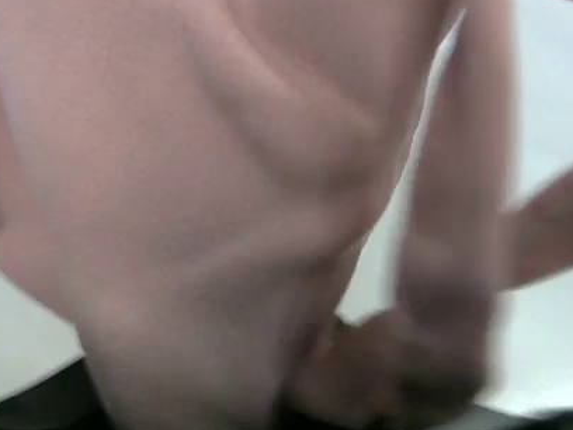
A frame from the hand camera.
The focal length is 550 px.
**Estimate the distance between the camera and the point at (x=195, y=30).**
Roughly 6.3 cm.

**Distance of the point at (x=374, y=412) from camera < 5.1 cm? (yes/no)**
No.

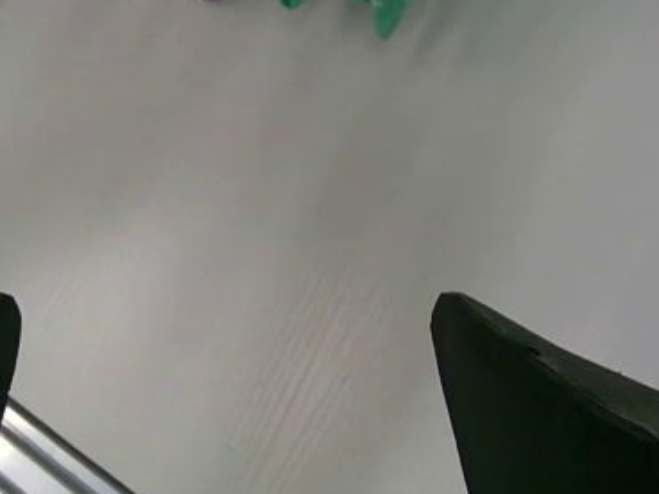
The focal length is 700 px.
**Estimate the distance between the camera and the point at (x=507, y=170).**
Roughly 42.5 cm.

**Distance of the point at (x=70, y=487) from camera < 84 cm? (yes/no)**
Yes.

